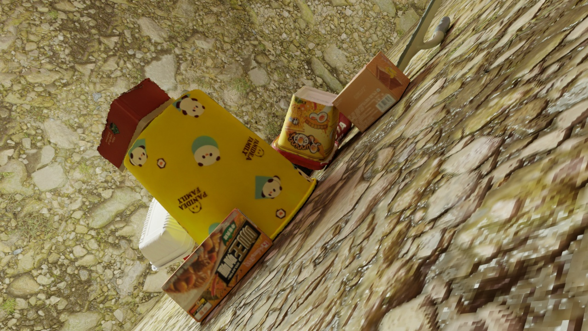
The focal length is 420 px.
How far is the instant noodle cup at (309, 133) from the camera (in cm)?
79.0
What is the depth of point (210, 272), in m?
0.588
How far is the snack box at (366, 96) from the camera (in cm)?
73.3
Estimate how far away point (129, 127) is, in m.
0.670
